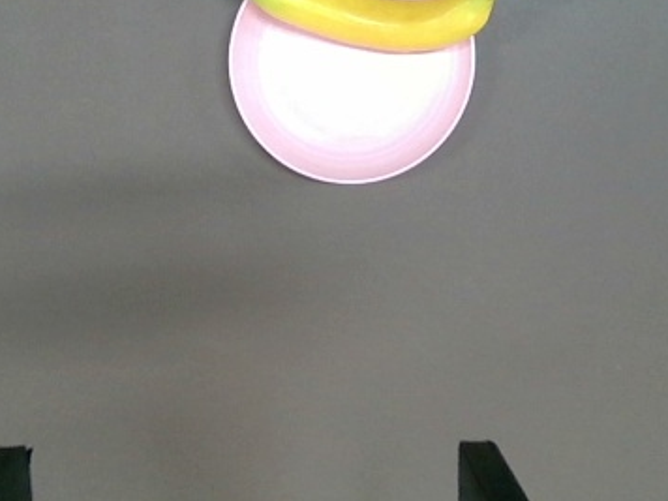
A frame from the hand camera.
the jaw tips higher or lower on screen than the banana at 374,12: lower
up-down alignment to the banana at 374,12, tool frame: 15.1 centimeters up
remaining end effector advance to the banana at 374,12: 41.0 centimeters
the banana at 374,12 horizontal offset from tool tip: 7.6 centimeters right
